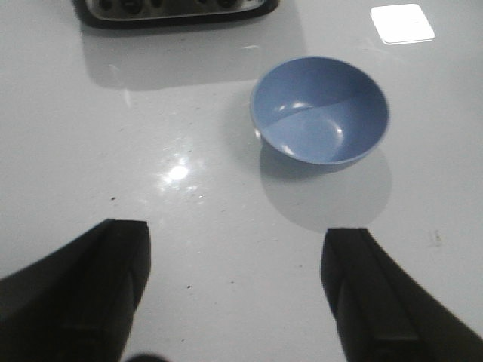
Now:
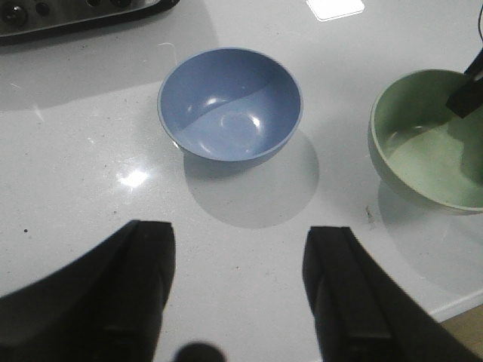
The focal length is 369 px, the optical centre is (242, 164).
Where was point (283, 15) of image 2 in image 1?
[375, 32]
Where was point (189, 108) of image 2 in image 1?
[276, 109]
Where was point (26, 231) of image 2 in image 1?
[113, 199]
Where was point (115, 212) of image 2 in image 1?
[193, 195]
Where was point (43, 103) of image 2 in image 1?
[142, 86]
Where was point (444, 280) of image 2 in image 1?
out of view
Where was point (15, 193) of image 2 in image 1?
[109, 162]
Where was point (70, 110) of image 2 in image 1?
[164, 96]
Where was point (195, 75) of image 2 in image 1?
[285, 78]
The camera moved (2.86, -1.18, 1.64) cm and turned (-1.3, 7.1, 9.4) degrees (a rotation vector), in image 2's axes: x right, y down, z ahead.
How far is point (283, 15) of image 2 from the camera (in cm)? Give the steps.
Match in image 1: (375, 32)
Lens distortion: small
With the camera's turn undone = (375, 32) rotated by (1.3, -7.1, -9.4) degrees = (303, 11)
Disparity in x = 303 − 283 = 20 px
Pixels from centre = 303 − 242 = 61 px
Depth = (focal length × move right − pixels from centre × move ahead) ÷ disparity = (369 × 2.86 − 61 × 1.64) ÷ 20 = (1055.34 − 100.04) ÷ 20 = 955.3 ÷ 20 = 47.8 cm
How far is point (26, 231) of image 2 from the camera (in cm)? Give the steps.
Match in image 1: (113, 199)
Lens distortion: small
With the camera's turn undone = (113, 199) rotated by (1.3, -7.1, -9.4) degrees = (67, 218)
Disparity in x = 67 − 26 = 41 px
Pixels from centre = 67 − 242 = -175 px
Depth = (focal length × move right − pixels from centre × move ahead) ÷ disparity = (369 × 2.86 − (-175) × 1.64) ÷ 41 = (1055.34 − (-287)) ÷ 41 = 1342.34 ÷ 41 = 32.7 cm
